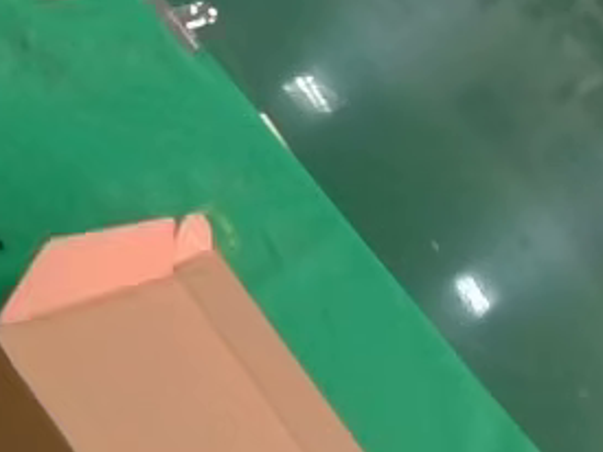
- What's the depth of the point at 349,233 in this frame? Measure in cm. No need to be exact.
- Roughly 80 centimetres.
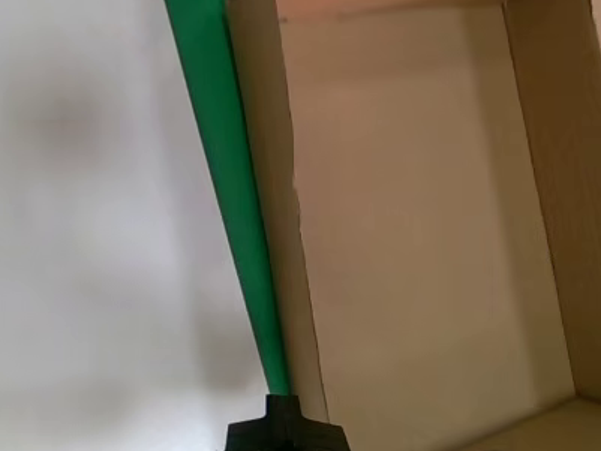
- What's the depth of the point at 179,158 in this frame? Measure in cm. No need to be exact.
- Roughly 25 centimetres.
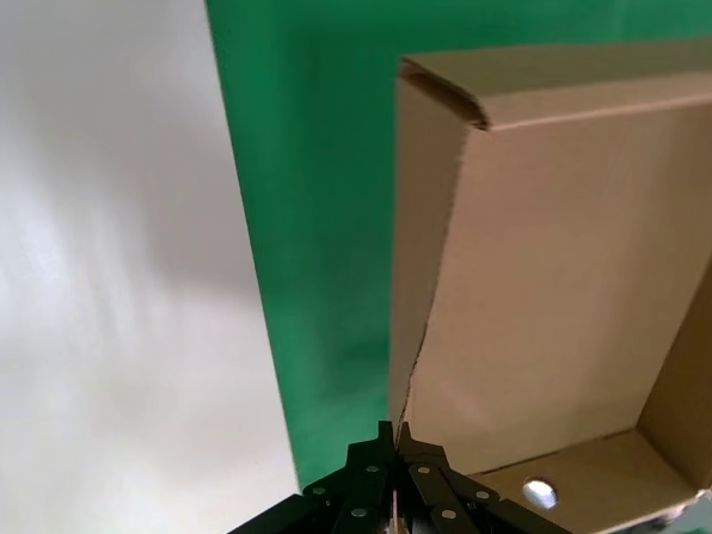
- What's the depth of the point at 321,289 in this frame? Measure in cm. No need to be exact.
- Roughly 29 centimetres.
